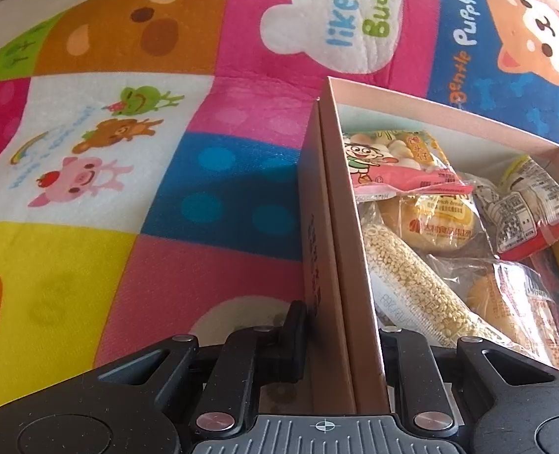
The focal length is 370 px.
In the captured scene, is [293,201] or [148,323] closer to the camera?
[148,323]

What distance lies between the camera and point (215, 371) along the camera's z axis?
7.7 centimetres

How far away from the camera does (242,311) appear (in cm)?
15.4

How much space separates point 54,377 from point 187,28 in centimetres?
29.1

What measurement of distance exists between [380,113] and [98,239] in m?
0.169

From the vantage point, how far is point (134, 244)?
17.6 centimetres

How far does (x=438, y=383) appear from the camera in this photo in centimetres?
6.8

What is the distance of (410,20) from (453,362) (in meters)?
0.318

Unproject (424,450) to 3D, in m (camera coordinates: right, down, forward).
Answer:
(0.023, 0.037, 0.049)

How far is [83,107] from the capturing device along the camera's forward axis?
0.947 feet

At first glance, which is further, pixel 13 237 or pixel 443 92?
pixel 443 92

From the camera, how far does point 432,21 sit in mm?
289

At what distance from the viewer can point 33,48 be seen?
289mm

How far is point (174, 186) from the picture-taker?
207mm

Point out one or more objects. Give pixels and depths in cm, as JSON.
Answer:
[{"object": "bright patchwork mat", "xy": [135, 175], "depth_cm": 21.3}, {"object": "puffed-grain bar", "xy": [417, 279], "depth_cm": 14.1}]

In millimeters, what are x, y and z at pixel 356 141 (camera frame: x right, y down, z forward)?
(39, -44, 185)

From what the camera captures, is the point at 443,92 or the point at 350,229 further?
the point at 443,92

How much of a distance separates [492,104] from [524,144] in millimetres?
132
